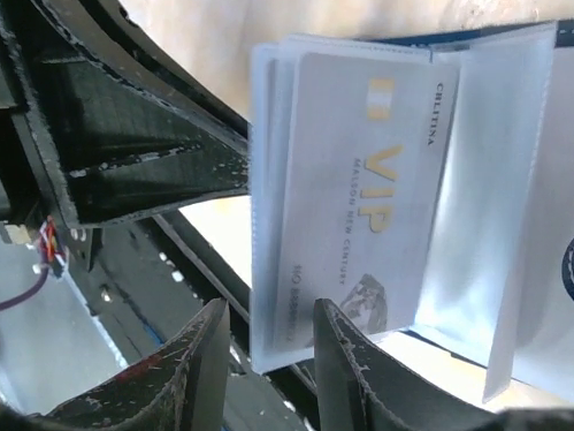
Prompt: Distance of the point at (147, 25) from camera < 10 centimeters? Reply YES or NO.
Response: NO.

Prompt: Which lies at the greater depth: the point at (505, 229) or the point at (125, 32)? Answer in a sentence.
Response: Given the point at (505, 229) and the point at (125, 32), the farther one from the lens is the point at (125, 32).

Prompt: What depth would a depth sensor at the camera report for the point at (170, 307)? Report lengths in centimetres. Tell me briefly.
Response: The point at (170, 307) sits 31.8 centimeters from the camera.

Prompt: Where along the depth axis is the point at (60, 186), counting from the camera? Report lengths in centimetres. Answer in a sentence.
Response: The camera sees the point at (60, 186) at a depth of 17.2 centimeters.

Prompt: From where this photo was taken, how far away is the point at (199, 304)? Report lengths in centimetres. Tell me briefly.
Response: The depth of the point at (199, 304) is 29.3 centimeters.

Prompt: Give the depth of the point at (422, 154) relative to the camera. Report lengths in centimetres. Answer in a sentence.
Response: The range from the camera to the point at (422, 154) is 15.1 centimeters.

Prompt: Tell me the distance between the point at (422, 154) and the point at (60, 186). Report lengths in centimetres. Answer in a sentence.
Response: The point at (60, 186) lies at a distance from the point at (422, 154) of about 12.1 centimeters.

